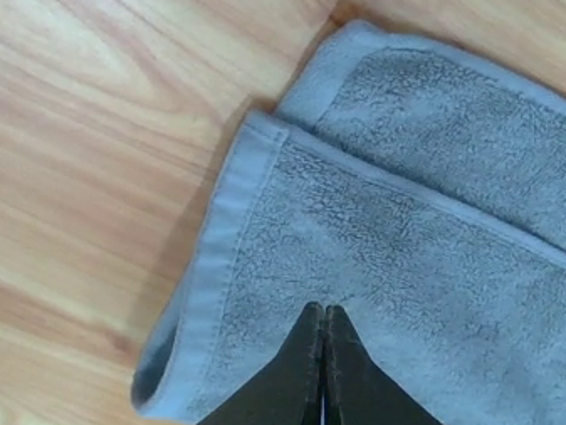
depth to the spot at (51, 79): 21cm
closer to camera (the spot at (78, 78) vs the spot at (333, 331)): The spot at (333, 331)
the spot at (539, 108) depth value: 23cm
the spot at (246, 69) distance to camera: 21cm
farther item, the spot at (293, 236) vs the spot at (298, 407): The spot at (293, 236)
